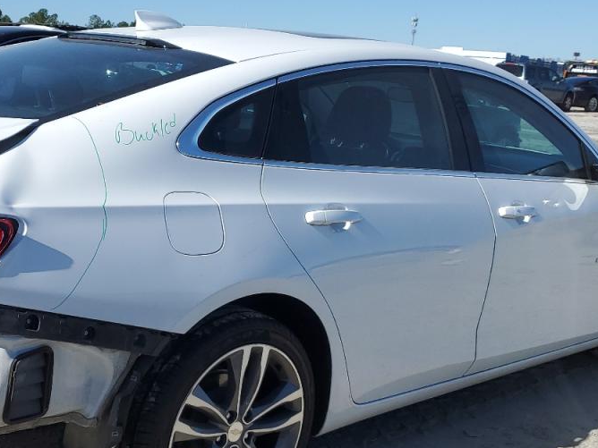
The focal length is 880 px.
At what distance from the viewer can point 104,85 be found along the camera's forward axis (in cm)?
290

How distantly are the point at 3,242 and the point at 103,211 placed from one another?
1.03 ft

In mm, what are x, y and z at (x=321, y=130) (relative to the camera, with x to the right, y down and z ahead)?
(79, -340, 3258)

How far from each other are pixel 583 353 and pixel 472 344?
192cm

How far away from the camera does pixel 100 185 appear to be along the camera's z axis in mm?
2523

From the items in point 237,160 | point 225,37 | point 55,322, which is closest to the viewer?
point 55,322

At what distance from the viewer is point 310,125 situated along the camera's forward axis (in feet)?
10.5

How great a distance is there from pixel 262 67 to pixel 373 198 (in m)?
0.63

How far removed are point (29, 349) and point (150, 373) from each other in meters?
0.43

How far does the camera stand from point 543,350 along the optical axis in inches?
169

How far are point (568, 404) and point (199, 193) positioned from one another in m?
2.70

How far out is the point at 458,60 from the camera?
395 centimetres

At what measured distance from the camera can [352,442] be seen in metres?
3.87

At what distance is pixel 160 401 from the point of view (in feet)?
8.66

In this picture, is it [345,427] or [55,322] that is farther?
[345,427]

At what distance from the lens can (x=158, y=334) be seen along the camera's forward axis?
102 inches

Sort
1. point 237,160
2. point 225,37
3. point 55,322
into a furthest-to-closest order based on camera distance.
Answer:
1. point 225,37
2. point 237,160
3. point 55,322

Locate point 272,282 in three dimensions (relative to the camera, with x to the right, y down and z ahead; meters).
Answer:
(-0.09, 0.19, 2.86)

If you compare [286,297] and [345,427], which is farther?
[345,427]

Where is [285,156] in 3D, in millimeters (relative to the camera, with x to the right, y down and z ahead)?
(-50, -234, 3073)

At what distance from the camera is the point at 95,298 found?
2.44 m

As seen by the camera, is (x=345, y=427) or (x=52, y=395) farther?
(x=345, y=427)

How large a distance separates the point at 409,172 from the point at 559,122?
1.23 meters
